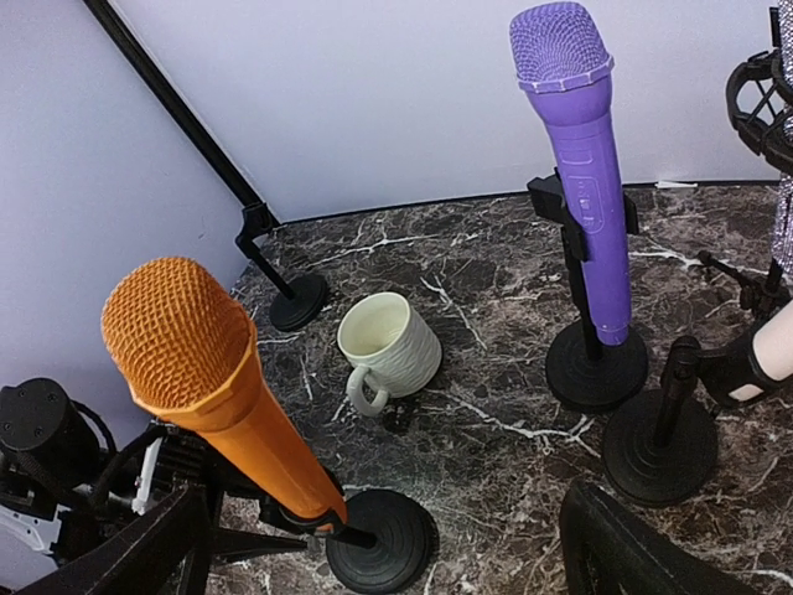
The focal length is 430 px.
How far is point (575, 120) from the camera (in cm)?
17.3
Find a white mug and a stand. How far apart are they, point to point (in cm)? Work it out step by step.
White mug: pixel (392, 350), depth ≈ 43.6 cm
Stand: pixel (590, 374), depth ≈ 37.6 cm
Gap in the image plane ≈ 19.3 cm
Depth gap = 43.6 − 37.6 = 6.0 cm
Total distance = √(gap in the image plane² + depth gap²) = √(19.3² + 6.0²) = 20.2 cm
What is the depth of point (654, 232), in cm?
45.9
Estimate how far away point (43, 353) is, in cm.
57.5
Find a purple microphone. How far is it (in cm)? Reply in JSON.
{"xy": [563, 61], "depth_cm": 15.2}
